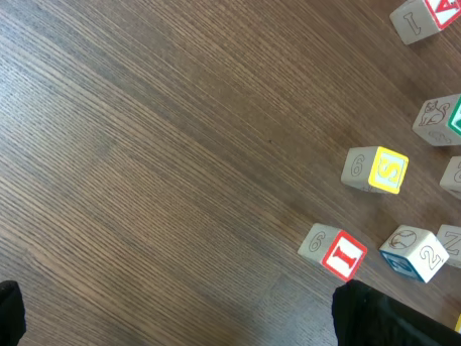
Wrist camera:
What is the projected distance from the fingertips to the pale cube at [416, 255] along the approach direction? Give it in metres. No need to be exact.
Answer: 0.13 metres.
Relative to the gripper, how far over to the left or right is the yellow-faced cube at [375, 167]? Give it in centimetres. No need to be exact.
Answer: Right: 14 centimetres.
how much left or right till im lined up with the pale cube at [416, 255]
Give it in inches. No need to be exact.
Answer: Right: 7 inches.
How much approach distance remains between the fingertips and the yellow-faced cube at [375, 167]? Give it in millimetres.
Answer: 150 millimetres.
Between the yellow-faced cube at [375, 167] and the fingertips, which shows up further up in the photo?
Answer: The yellow-faced cube at [375, 167].
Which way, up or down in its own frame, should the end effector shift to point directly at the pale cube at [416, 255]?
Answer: Down.
